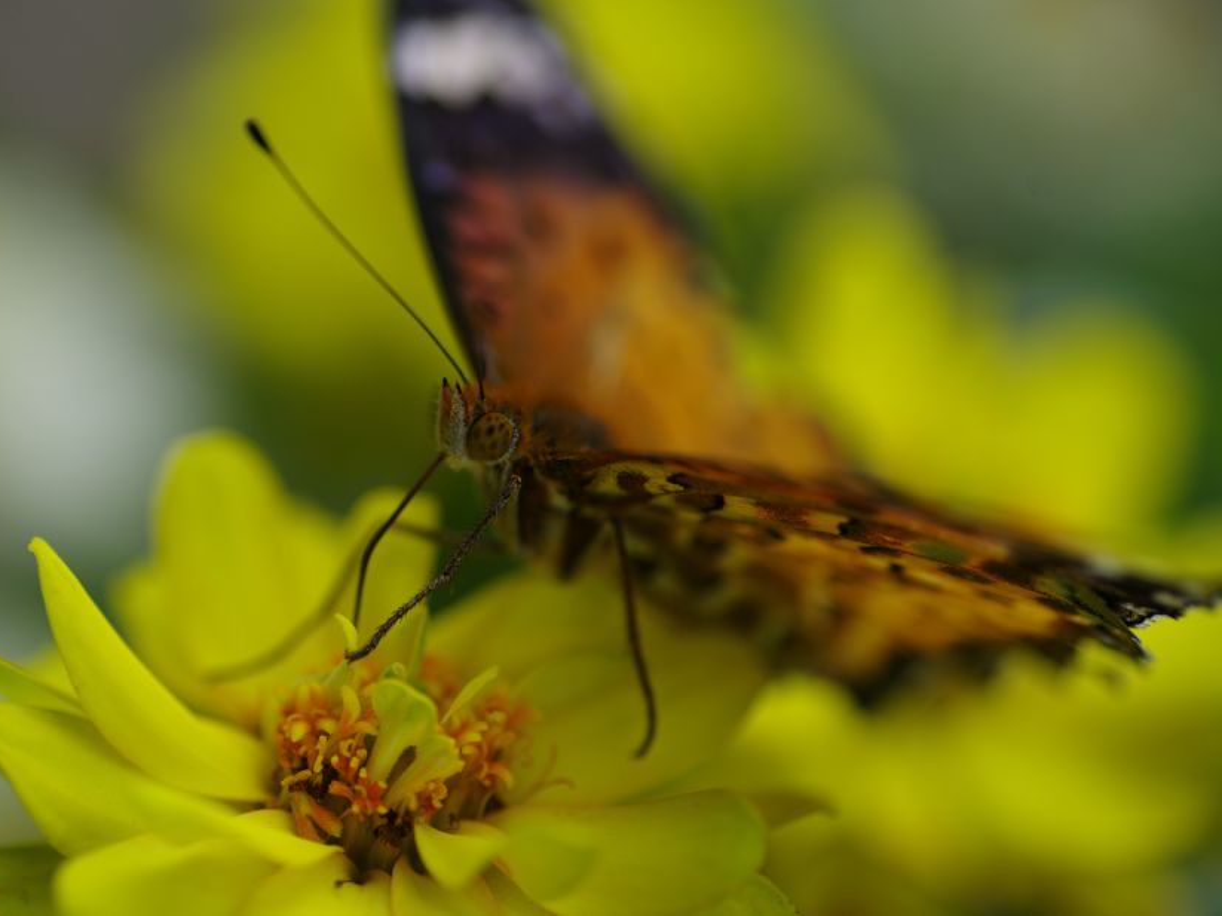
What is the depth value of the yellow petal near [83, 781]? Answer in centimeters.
Estimated at 11.3 centimeters.
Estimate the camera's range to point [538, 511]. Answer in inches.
Estimated at 5.0 inches.
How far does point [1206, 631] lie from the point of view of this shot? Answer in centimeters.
16.7 centimeters or so.
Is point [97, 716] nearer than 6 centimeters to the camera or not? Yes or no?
No
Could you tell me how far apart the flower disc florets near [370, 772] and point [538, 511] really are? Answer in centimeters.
Roughly 1.7 centimeters in a straight line.
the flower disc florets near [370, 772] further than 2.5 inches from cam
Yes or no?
Yes
